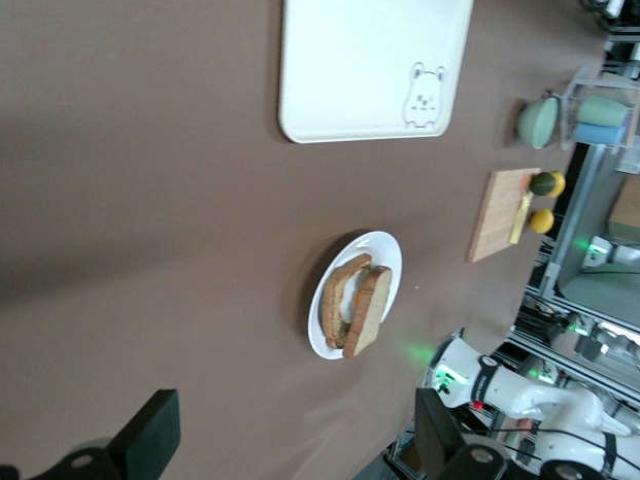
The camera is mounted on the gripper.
what is distance of the spot at pixel (119, 28) to the camera
=> Roughly 31.5 cm
How much greater is the camera distance to the spot at pixel (289, 413) than to the spot at pixel (31, 354)?
=> Roughly 32.2 cm
Please report the distance between the lens and the spot at pixel (394, 388).
=> Roughly 96.8 cm
Next, the distance between the spot at pixel (399, 12) and the spot at pixel (158, 215).
=> Roughly 41.2 cm
How far from the camera would you say the spot at pixel (158, 215) is?
=> Roughly 38.8 cm
The spot at pixel (406, 139) to the spot at pixel (289, 413), how far?
=> Roughly 49.7 cm
